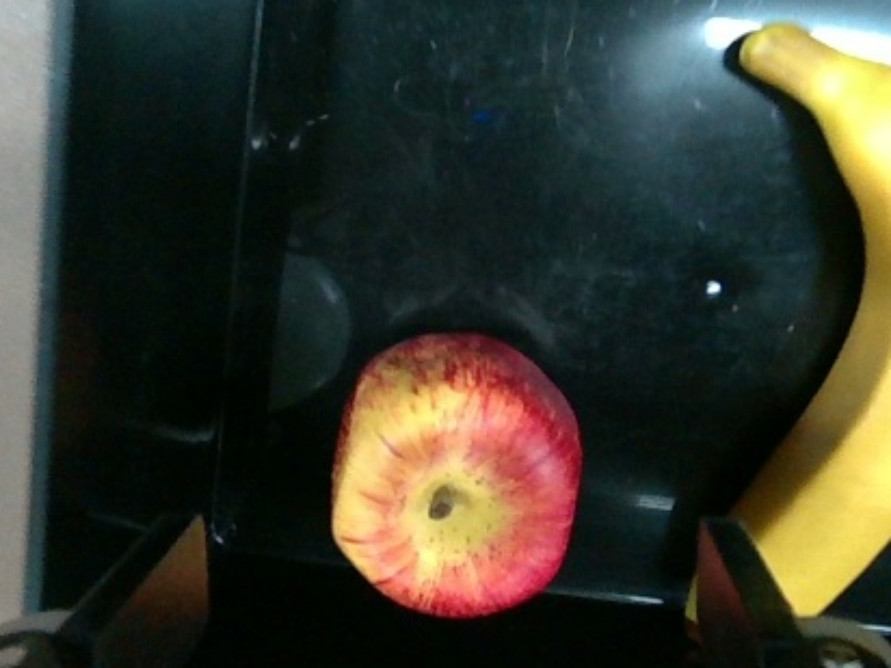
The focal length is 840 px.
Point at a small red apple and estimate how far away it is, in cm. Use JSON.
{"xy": [457, 474], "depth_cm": 20.5}
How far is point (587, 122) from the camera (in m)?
0.254
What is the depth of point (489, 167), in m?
0.257
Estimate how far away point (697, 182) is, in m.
0.258
